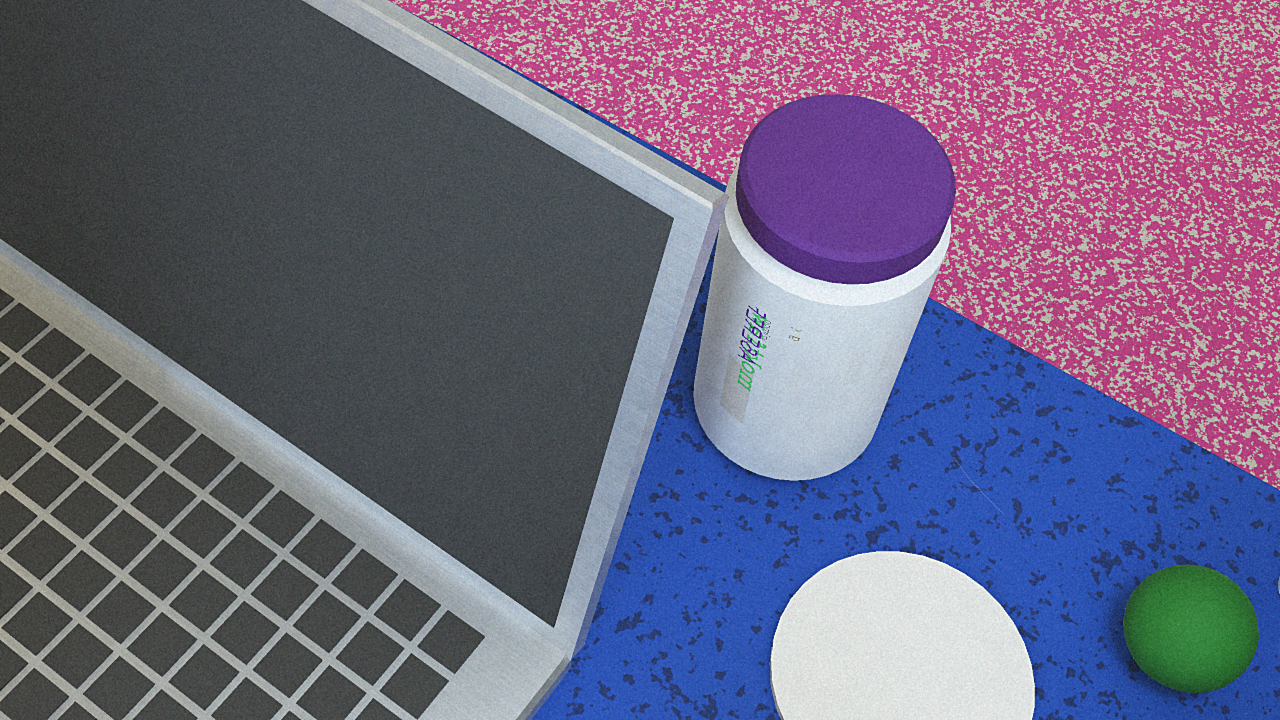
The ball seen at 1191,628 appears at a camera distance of 45 centimetres.
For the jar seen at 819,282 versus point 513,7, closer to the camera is the jar seen at 819,282.
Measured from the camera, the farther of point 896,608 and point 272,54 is point 896,608.
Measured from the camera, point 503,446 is 43 centimetres away.
